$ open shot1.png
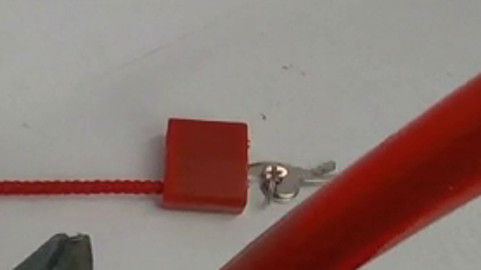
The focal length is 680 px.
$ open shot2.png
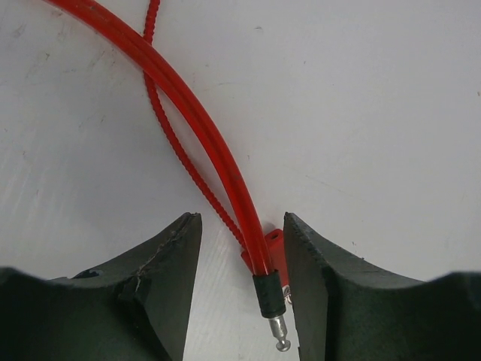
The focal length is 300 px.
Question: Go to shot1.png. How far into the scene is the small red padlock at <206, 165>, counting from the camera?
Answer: Approximately 248 mm.

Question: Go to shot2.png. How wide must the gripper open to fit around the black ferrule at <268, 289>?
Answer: Approximately 15 mm.

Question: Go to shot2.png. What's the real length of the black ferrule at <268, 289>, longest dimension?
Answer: Approximately 26 mm.

